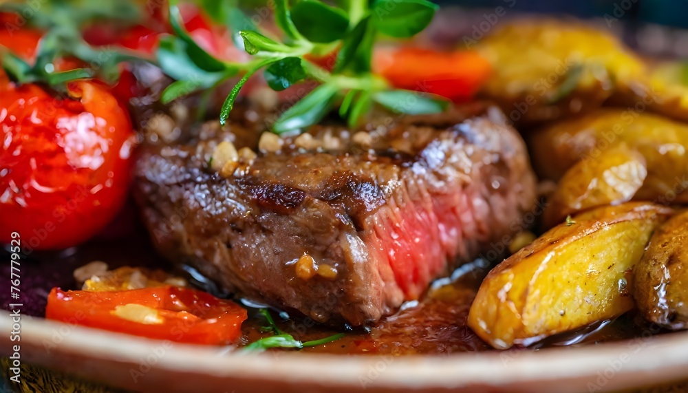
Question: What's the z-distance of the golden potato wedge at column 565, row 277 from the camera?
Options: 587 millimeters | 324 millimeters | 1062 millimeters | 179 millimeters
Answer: 179 millimeters

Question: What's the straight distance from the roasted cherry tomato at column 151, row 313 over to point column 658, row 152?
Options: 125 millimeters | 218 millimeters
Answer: 125 millimeters

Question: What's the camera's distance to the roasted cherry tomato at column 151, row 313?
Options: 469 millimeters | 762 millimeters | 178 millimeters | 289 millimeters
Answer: 178 millimeters

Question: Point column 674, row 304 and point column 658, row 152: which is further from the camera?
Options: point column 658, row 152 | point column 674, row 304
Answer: point column 658, row 152

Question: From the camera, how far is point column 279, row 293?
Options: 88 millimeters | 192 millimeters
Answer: 192 millimeters

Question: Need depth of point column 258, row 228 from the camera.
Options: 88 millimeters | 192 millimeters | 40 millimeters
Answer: 192 millimeters

